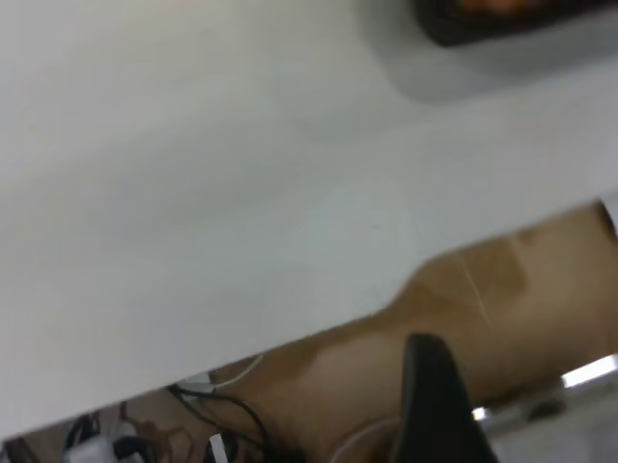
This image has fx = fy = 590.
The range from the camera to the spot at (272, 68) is 49.5 centimetres.
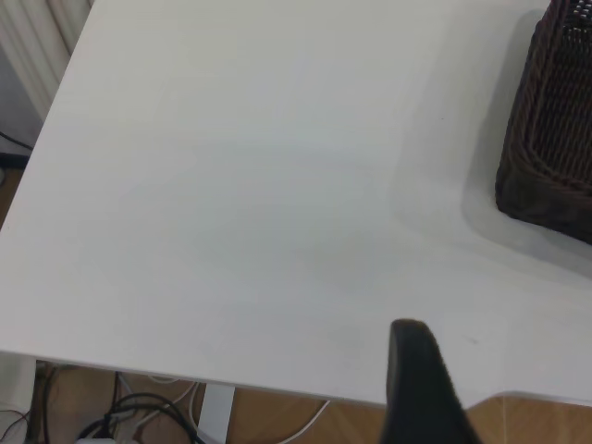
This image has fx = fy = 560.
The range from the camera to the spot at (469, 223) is 53.4 centimetres.
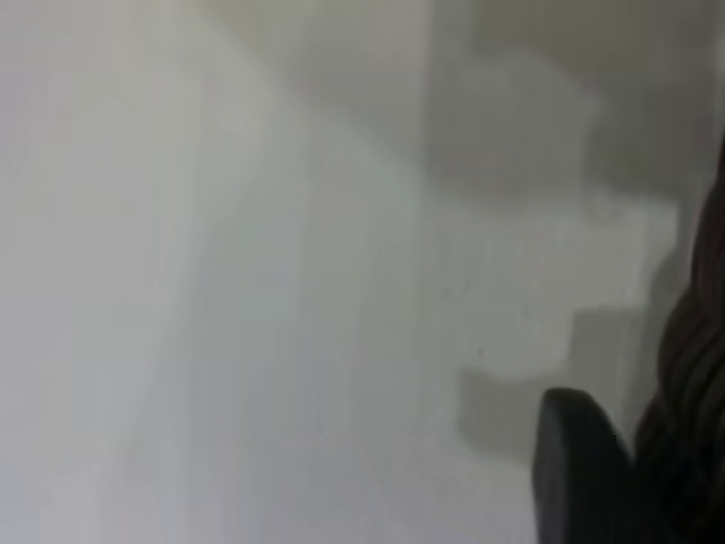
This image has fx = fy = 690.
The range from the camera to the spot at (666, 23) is 19.3 centimetres.
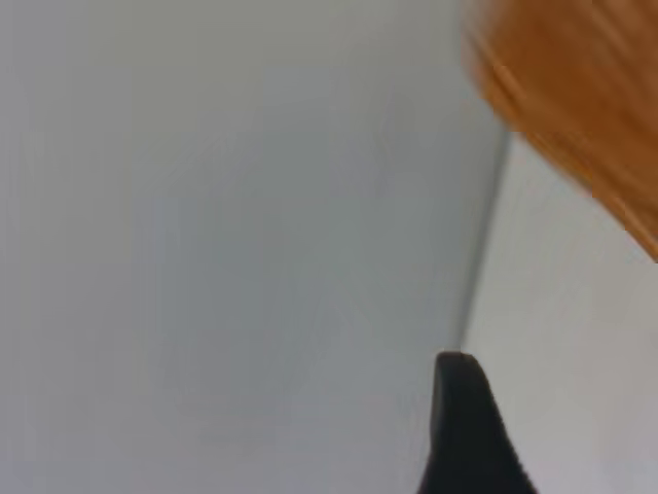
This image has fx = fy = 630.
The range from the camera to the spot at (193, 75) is 46.3 centimetres.
